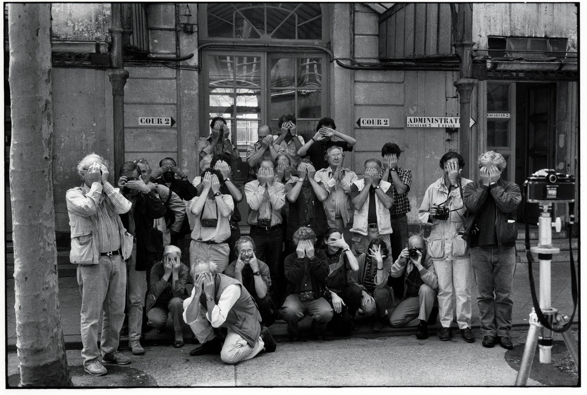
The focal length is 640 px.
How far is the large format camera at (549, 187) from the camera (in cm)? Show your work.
Endpoints: (523, 186), (575, 185)
True size: about 33.6 cm
Apparent size = sqrt((575 - 523)^2 + (186 - 185)^2) = 52 px
Depth = focal length * true size / apparent size = 640 * 33.6 / 52 = 413.5 cm
